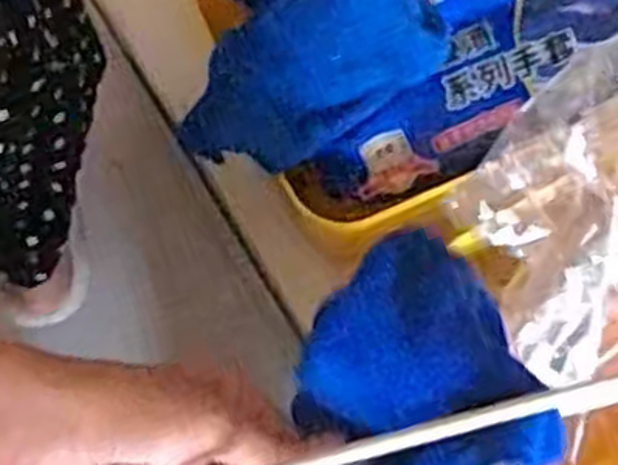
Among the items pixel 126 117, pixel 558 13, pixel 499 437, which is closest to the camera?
pixel 499 437

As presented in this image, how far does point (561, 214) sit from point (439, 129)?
9.3cm

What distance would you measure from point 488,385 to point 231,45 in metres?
0.297

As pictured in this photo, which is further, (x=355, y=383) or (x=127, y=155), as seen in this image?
(x=127, y=155)

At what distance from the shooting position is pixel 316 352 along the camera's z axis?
0.379m

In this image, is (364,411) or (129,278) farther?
(129,278)

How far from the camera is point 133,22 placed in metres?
0.749

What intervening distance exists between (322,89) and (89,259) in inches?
11.45

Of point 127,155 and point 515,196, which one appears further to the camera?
point 127,155

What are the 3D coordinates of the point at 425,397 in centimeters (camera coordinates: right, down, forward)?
(4.0, 5.7, 36.5)

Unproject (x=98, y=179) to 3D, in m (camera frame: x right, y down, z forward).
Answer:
(-0.162, -0.041, 0.792)

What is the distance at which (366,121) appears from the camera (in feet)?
1.980

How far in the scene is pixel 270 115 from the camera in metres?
0.599

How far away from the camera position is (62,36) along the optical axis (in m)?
0.687

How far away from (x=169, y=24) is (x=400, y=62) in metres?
0.228

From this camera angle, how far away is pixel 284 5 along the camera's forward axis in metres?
0.590

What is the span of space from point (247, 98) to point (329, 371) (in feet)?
0.842

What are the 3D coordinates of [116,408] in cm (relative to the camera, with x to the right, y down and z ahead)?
(-6.8, 6.2, 37.1)

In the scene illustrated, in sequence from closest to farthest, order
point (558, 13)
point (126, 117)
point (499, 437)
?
point (499, 437) < point (558, 13) < point (126, 117)

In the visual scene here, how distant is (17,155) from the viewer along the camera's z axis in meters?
0.608

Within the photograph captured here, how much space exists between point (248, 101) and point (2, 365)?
0.886ft

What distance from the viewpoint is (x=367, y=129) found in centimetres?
60.4

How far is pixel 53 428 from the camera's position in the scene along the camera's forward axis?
0.365 m
